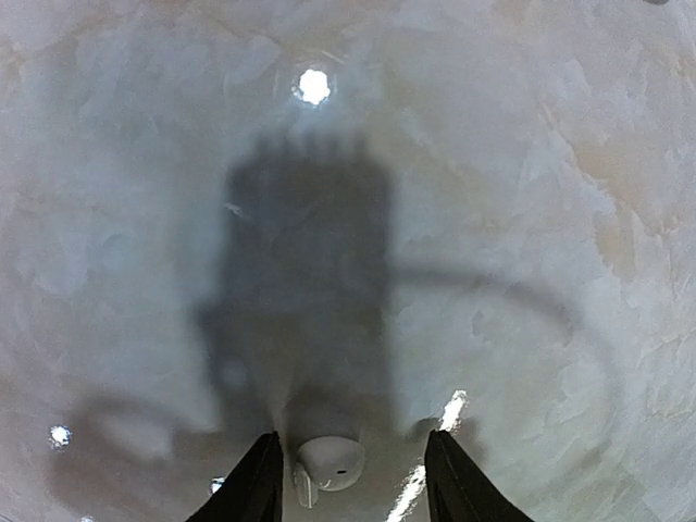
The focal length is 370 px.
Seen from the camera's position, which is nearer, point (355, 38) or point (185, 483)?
point (355, 38)

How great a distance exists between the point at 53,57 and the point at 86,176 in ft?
0.11

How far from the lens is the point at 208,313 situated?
83 mm

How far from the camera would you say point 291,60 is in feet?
0.23

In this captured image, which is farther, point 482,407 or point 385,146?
point 482,407

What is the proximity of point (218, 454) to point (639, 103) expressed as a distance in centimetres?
16.2

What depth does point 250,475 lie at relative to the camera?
70mm

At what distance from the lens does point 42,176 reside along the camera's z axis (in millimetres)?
69

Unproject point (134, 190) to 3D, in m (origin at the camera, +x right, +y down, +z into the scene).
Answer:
(-0.049, -0.016, 0.074)

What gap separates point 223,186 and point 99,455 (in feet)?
0.32

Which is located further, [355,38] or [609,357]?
[609,357]

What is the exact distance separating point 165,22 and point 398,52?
0.174ft

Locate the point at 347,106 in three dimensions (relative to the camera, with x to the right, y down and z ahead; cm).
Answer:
(0.0, -3.2, 7.4)

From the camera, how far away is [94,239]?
0.246 feet

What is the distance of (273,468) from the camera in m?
0.08

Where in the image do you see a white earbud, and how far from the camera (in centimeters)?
[330, 463], 8.6 centimeters

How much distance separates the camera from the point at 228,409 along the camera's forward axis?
3.54 inches

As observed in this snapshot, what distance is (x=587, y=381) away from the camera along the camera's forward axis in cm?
10.2
